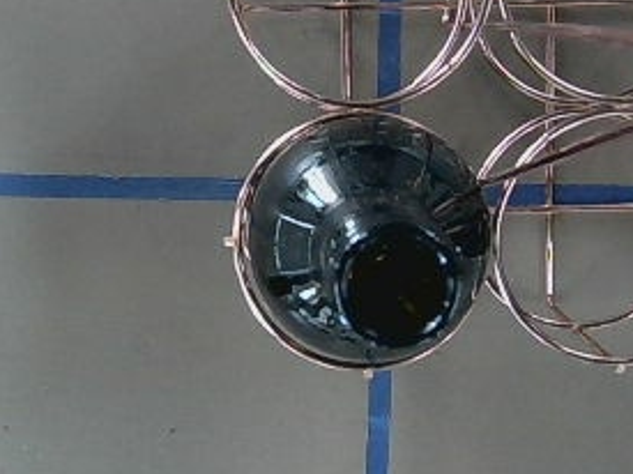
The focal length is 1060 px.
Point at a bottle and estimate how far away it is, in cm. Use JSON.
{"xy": [383, 219], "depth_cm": 21.4}
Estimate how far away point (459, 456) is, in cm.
48.4
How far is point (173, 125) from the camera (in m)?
0.46
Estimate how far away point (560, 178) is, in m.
0.47
